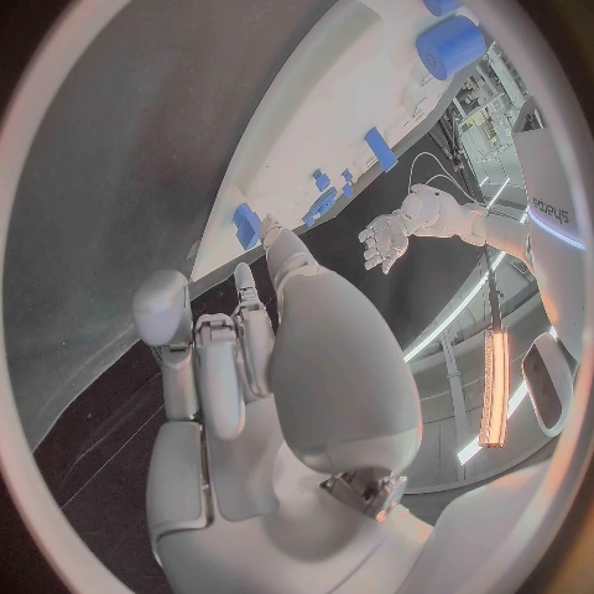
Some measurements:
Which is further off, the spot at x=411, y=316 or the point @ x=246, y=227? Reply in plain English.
Of the pair the spot at x=411, y=316 and the point @ x=246, y=227, the one farther out is the spot at x=411, y=316.
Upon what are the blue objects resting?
On a white surface.
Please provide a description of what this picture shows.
A circular wide-angle view shows a grey robotic hand in the foreground, several blue objects on a white surface, and another robotic arm and hand beneath bright lights in an indoor space.
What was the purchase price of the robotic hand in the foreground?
The photo cannot show this.
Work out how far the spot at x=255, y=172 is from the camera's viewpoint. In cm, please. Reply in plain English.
Measured from the camera, the spot at x=255, y=172 is 8.5 cm away.
